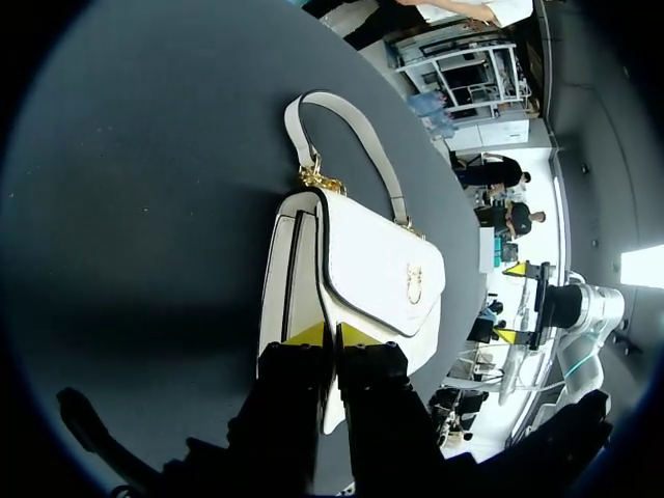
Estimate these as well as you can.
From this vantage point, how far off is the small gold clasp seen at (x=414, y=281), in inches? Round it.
The camera is 7 inches from the small gold clasp seen at (x=414, y=281).

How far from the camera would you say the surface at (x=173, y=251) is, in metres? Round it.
It's roughly 0.10 metres from the lens.

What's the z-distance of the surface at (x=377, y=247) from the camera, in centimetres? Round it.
Maybe 14 centimetres.

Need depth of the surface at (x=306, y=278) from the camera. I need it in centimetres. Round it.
It's roughly 12 centimetres from the lens.

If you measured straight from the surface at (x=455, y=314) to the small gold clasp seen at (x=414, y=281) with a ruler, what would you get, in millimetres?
Just about 577 millimetres.

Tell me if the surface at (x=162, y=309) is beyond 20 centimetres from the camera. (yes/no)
no

